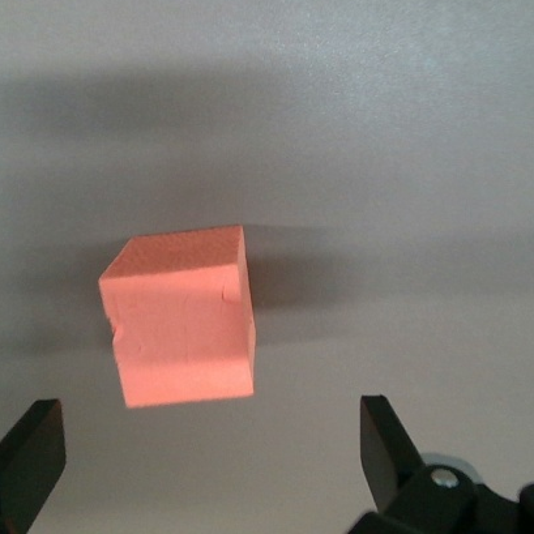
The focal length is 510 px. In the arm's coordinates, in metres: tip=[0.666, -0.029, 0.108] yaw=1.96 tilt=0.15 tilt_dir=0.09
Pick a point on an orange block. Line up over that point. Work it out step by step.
Orange block: at (174, 289)
Spot straight below the gripper: (225, 329)
Offset right in the picture ≈ -0.022 m
Offset up in the picture ≈ 0.019 m
Picture right, in the arm's axes = (cos(yaw), sin(yaw)) = (cos(1.96), sin(1.96)) = (-0.379, 0.925)
Picture up, in the arm's axes = (-sin(yaw), cos(yaw)) = (-0.925, -0.379)
Move = offset right · picture right + offset up · picture up = -0.022 · (-0.379, 0.925) + 0.019 · (-0.925, -0.379) = (-0.009, -0.028) m
Goal = tip + move = (0.666, -0.029) + (-0.009, -0.028) = (0.657, -0.057) m
Distance to move = √((-0.009)² + (-0.028)²) = 0.029 m
Already lined up (within 0.02 m)? 0.029 ≥ 0.02, so no
